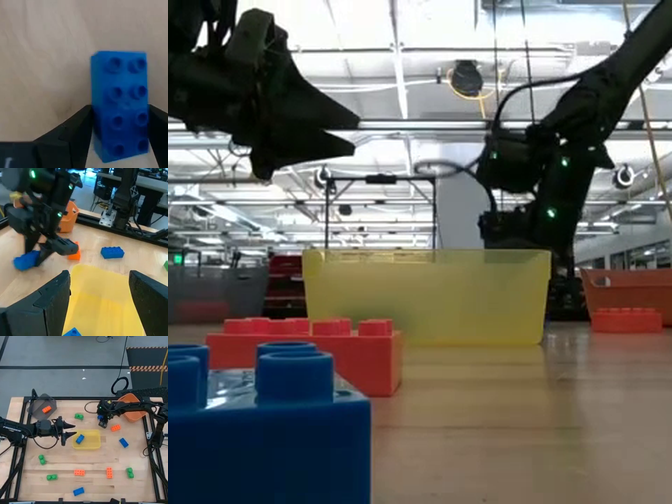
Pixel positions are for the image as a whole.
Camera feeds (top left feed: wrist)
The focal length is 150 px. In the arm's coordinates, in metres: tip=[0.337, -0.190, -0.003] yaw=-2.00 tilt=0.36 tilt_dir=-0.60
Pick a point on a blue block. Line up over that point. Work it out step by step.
Blue block: at (119, 102)
Where the gripper would land: (117, 110)
Error right in the picture ≈ -0.003 m
Error up in the picture ≈ 0.009 m
Picture right, in the arm's axes = (cos(yaw), sin(yaw)) = (cos(-2.00), sin(-2.00)) = (-0.416, -0.909)
Picture up, in the arm's axes = (-sin(yaw), cos(yaw)) = (0.909, -0.416)
Move = error right × picture right + error up × picture up = -0.003 × (-0.416, -0.909) + 0.009 × (0.909, -0.416) = (0.009, -0.001) m
New position = tip + move = (0.337, -0.190) + (0.009, -0.001) = (0.346, -0.191) m
Length of the move = √(0.009² + (-0.001)²) = 0.009 m
Lined up before moving (within 0.02 m)? 0.009 < 0.02, so yes
